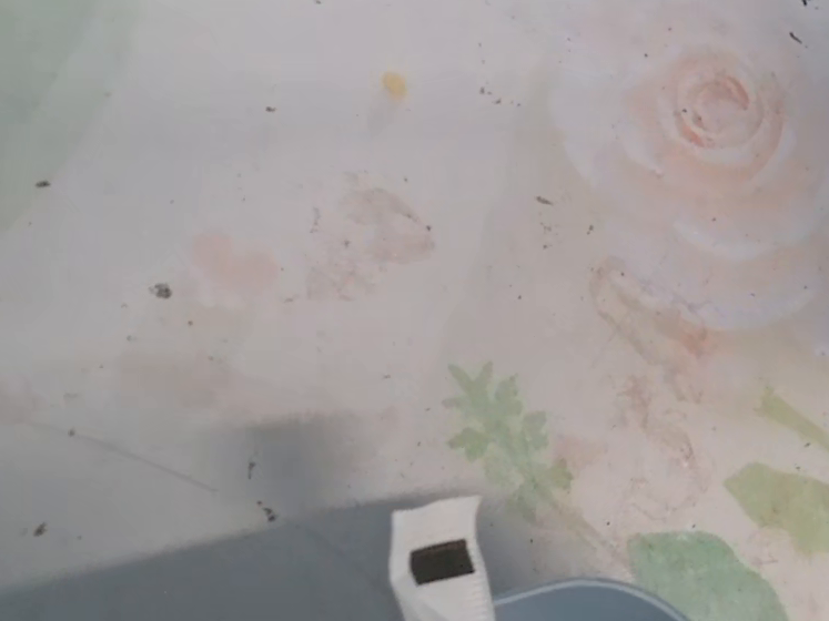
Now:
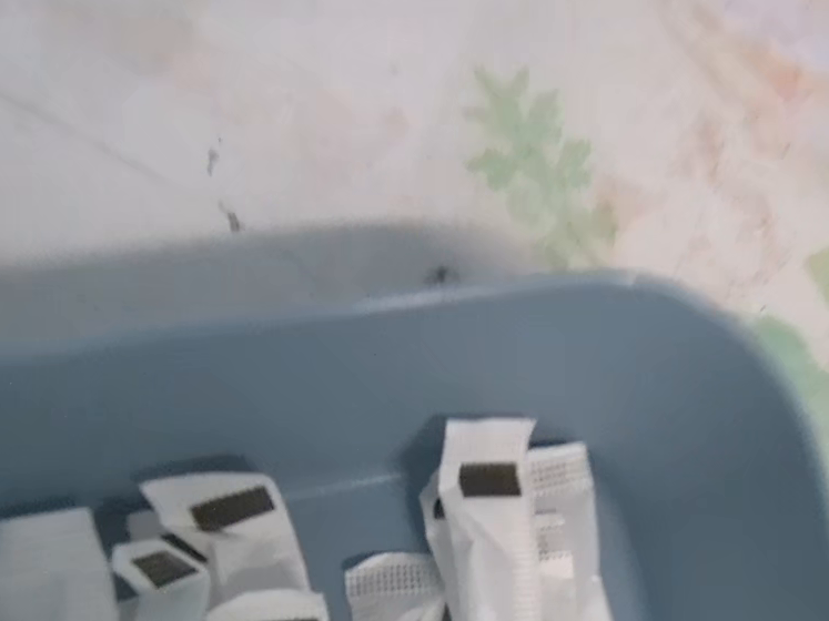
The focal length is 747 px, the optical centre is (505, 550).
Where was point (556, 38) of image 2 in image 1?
[512, 332]
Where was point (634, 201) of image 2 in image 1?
[583, 453]
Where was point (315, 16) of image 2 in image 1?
[324, 343]
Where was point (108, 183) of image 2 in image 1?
[170, 497]
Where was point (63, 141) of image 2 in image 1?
[135, 469]
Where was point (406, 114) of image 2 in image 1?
[399, 410]
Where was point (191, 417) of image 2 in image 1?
out of view
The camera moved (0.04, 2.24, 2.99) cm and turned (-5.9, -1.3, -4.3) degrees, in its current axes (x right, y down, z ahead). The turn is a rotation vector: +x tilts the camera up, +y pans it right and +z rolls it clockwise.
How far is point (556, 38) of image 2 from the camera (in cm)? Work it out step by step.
Match in image 1: (512, 332)
Lens distortion: small, but non-square pixels can throw off triangulation
Depth by eye: about 13.1 cm
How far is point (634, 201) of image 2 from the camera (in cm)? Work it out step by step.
Match in image 1: (583, 453)
Lens distortion: small, but non-square pixels can throw off triangulation
Depth by eye: about 13.3 cm
